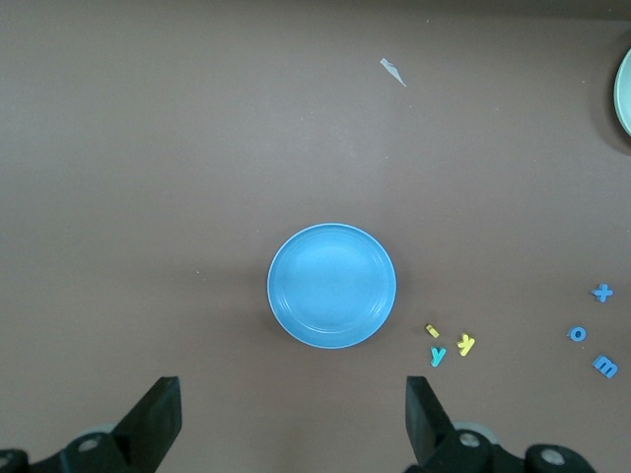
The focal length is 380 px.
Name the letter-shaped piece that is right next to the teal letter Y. a yellow letter Y
What's the straight distance from the blue plate at [331, 286] over to pixel [474, 287]? [centimetres] No need to be exact. 23 centimeters
What's the z-distance of pixel [404, 223] from the camera? [centimetres] No need to be exact. 60 centimeters
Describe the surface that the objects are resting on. The objects rest on a plain, smooth grey-brown surface.
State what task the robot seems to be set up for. possibly sorting small pieces onto plates
Checking: how far is the blue plate at [331, 286] from my camera right now? [centimetres] No need to be exact. 61 centimeters
